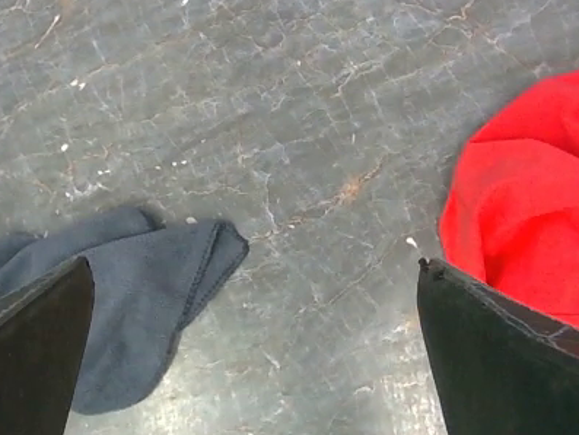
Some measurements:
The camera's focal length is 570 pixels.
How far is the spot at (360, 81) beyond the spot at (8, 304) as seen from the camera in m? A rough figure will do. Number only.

0.32

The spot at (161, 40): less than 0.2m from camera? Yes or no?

No

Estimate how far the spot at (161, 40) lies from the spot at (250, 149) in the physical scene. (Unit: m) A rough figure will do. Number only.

0.12

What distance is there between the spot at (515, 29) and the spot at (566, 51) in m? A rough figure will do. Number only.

0.04

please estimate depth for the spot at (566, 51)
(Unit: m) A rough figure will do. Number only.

0.41

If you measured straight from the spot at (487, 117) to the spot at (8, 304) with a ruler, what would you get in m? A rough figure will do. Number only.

0.37

